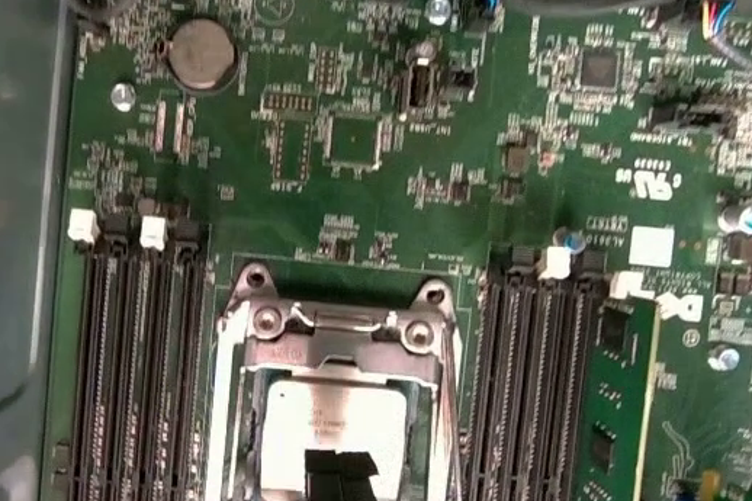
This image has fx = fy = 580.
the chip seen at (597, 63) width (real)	1.1 cm
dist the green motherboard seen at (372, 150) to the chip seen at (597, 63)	7.5 cm
